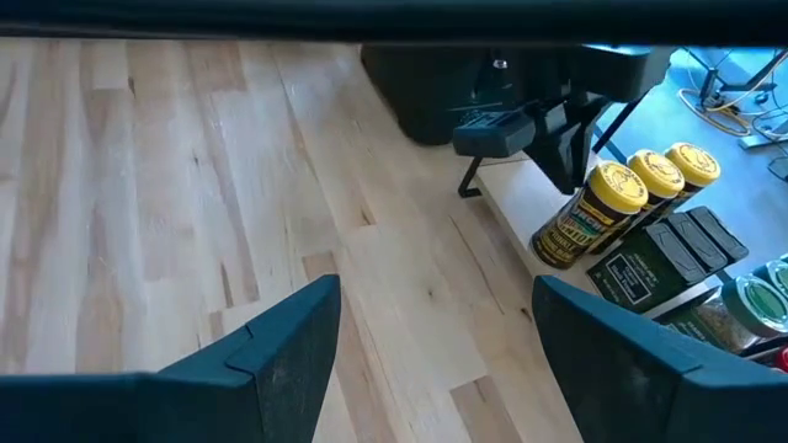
State the up/down offset of the green-lidded jar at pixel (736, 315) from the gripper's pointing line in the gripper's own frame. Answer in a sentence.
It's 105mm down.
Where is the green-lidded jar at pixel (736, 315) left-right relative to the gripper fingers, and how far? Answer in a sentence.
It's 230mm right.
Range to the green-lidded jar at pixel (736, 315)? Tell me briefly.
Depth: 283mm.
